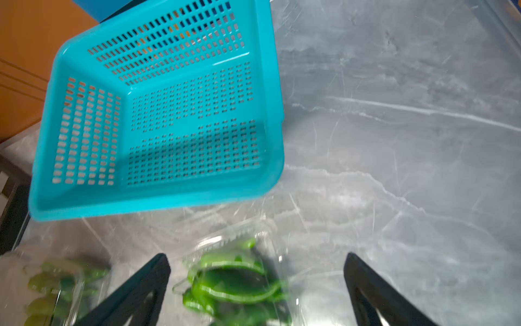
[request] Relative to the hand, does the pepper located at <232, 285> fall on the left or right?
[reply] left
[request] Which direction and how far sideways to align the fingertips with the teal basket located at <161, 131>?
[reply] left: 17.5 cm
[request] How far do you have to raise or lower the gripper, in its own frame, to point straight at the pepper located at <232, 285>?
[reply] down: 14.2 cm
